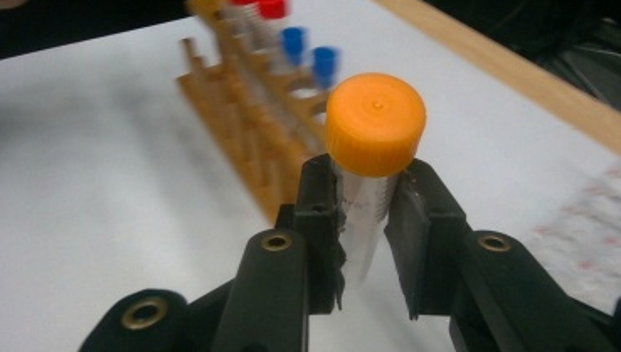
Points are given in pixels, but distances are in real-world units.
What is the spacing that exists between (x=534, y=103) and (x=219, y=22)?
34.1cm

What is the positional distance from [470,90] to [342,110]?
36.6 cm

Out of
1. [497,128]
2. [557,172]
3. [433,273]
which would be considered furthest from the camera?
[497,128]

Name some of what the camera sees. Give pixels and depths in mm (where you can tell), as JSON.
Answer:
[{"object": "wooden rack", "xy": [249, 117]}, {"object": "orange cap", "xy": [376, 123], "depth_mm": 59}]

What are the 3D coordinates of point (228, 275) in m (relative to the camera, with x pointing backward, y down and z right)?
(-0.247, 0.066, -0.054)

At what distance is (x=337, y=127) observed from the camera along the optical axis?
0.06m

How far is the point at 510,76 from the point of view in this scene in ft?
1.40

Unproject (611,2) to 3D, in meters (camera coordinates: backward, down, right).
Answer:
(-1.579, -0.795, 1.381)

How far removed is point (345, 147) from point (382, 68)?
0.37m

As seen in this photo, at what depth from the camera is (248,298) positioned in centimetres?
5.7

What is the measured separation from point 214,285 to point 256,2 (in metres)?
0.18

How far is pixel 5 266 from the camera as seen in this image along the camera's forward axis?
0.833 feet

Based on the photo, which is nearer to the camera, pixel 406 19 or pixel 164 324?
pixel 164 324

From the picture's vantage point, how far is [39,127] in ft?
1.13

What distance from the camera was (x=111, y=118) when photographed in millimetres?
351

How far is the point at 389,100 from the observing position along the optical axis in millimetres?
62

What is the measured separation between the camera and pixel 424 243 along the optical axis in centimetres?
7.4

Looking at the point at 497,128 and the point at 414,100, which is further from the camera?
the point at 497,128
